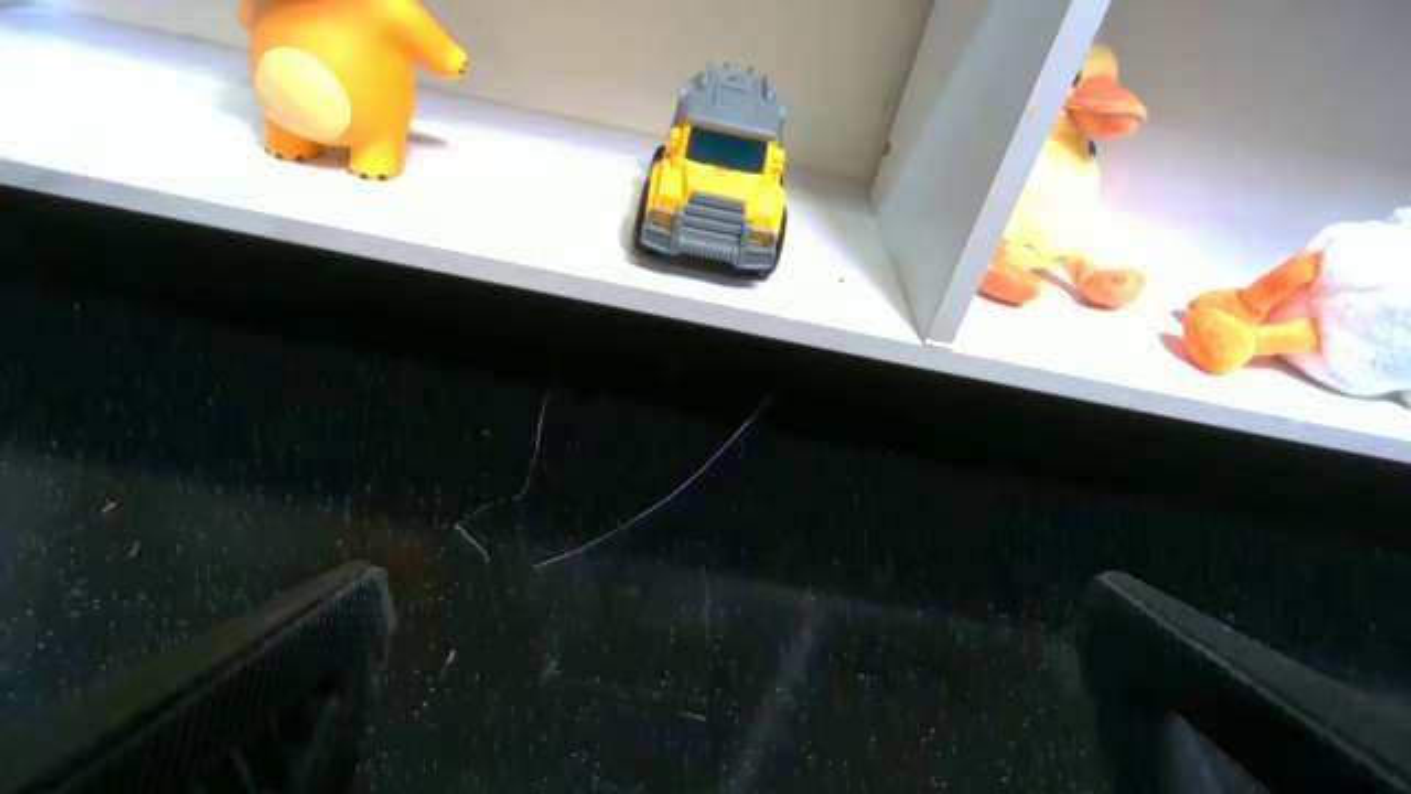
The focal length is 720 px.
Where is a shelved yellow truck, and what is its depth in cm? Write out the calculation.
Pixel: (713, 212)
Opposite edges: (704, 258), (743, 72)
Span in pixels = sqrt((743 - 704)^2 + (258 - 72)^2) = 190 px
Real span ≈ 8.0 cm
Depth = focal length * real span / span in pixels = 720 * 8.0 / 190 = 30.3 cm
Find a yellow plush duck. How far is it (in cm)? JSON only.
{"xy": [1054, 219], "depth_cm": 34.4}
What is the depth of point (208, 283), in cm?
40.1
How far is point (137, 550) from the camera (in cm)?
26.1
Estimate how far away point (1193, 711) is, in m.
0.072
